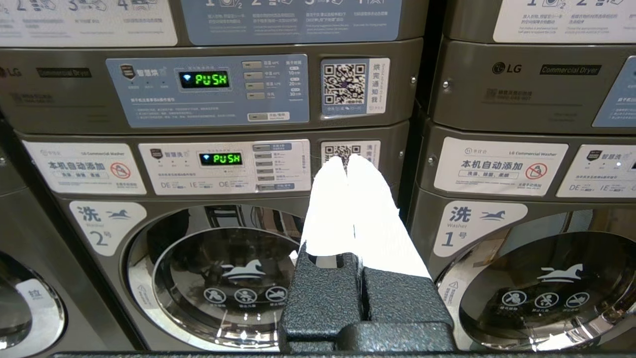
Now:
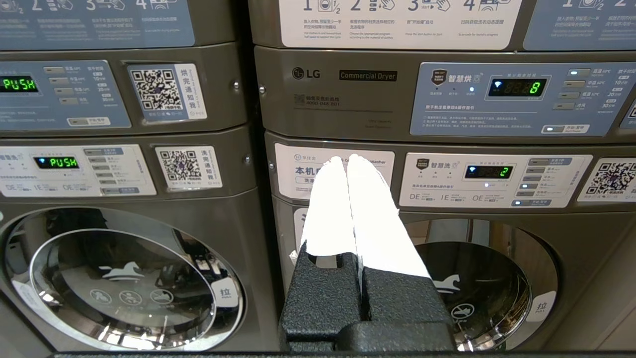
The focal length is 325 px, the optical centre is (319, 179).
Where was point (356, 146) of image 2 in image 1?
[531, 139]
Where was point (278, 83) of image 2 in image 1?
[473, 78]
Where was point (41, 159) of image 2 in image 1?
[207, 155]
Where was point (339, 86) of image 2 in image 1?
[536, 80]
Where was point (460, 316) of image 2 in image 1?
[574, 305]
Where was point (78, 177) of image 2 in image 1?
[238, 174]
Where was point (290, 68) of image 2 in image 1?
[492, 63]
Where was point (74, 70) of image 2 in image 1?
[272, 64]
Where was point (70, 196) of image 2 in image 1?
[222, 193]
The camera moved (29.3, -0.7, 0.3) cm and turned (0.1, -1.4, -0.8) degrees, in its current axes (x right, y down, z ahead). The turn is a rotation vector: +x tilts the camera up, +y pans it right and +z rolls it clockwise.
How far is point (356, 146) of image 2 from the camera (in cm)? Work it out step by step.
Same point in image 1: (531, 139)
Lens distortion: small
Corrected for the turn = (531, 139) rotated by (-0.1, 1.4, 0.8) degrees = (543, 142)
Disparity in x = 543 - 356 = 187 px
Pixels from centre = 543 - 319 = 224 px
Depth = (focal length × move right - pixels from centre × move ahead) / disparity = (325 × 29.3 - 224 × 0.3) / 187 = (9522.5 - 67.2) / 187 = 9455.3 / 187 = 50.6 cm
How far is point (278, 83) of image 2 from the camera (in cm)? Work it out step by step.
Same point in image 1: (473, 78)
Lens distortion: small
Corrected for the turn = (473, 78) rotated by (-0.1, 1.4, 0.8) degrees = (484, 80)
Disparity in x = 484 - 278 = 206 px
Pixels from centre = 484 - 319 = 165 px
Depth = (focal length × move right - pixels from centre × move ahead) / disparity = (325 × 29.3 - 165 × 0.3) / 206 = (9522.5 - 49.5) / 206 = 9473 / 206 = 46.0 cm
